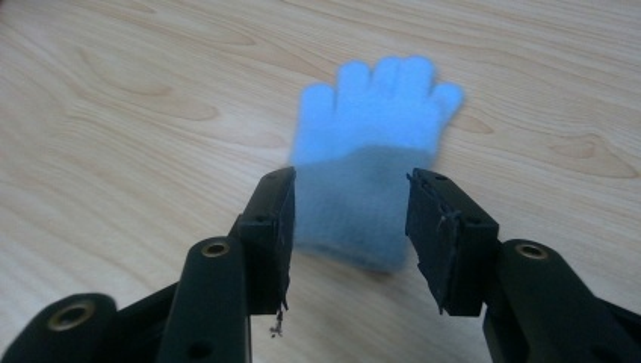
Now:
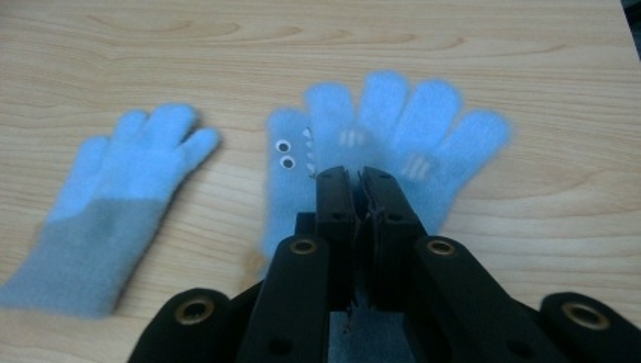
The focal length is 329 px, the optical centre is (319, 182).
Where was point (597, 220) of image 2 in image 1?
out of view
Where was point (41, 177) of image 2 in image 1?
out of view
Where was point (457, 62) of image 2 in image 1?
hidden
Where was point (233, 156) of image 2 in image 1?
hidden
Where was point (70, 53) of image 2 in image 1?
[34, 92]
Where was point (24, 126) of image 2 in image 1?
out of view
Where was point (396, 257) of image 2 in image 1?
on the gripper
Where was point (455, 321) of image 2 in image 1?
on the gripper
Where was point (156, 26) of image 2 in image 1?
[133, 83]
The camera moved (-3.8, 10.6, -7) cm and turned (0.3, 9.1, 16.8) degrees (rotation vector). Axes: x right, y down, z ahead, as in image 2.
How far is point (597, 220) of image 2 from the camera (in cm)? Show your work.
Same point in image 1: out of view, so can't triangulate
Depth ≈ 16.3 cm
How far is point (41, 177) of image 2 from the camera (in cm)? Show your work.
Same point in image 1: out of view, so can't triangulate
Depth ≈ 20.4 cm
